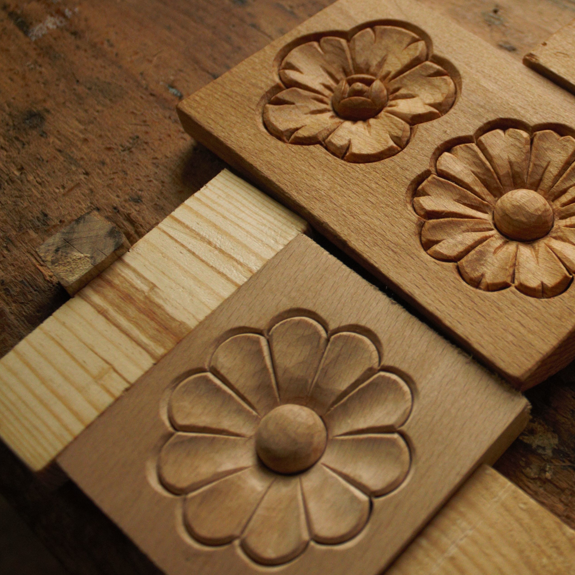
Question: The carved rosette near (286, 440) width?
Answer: 83 millimeters

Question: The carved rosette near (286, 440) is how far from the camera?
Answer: 311 millimeters

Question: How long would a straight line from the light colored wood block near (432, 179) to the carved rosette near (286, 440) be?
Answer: 117 millimeters

